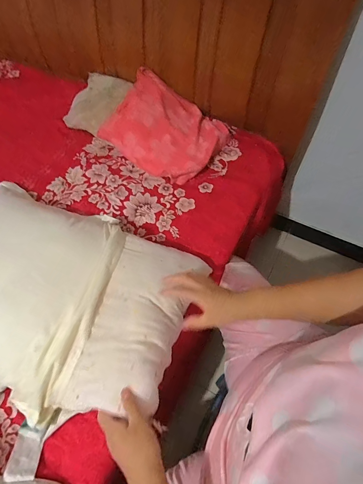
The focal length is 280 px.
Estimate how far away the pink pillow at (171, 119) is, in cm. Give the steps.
Opposite edges: (120, 103), (206, 165)
Real span ≈ 34.4 cm
Span in the image = √((206 - 120)² + (165 - 103)²) = 106 px
Depth = focal length × real span / span in the image = 280 × 34.4 / 106 = 90.9 cm
